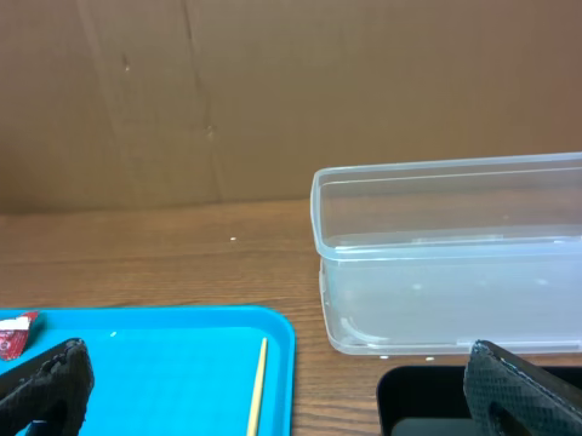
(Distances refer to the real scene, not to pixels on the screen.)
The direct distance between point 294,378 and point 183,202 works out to 41.6 centimeters.
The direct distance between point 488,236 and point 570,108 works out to 24.6 centimeters.
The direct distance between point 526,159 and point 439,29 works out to 21.3 centimeters.
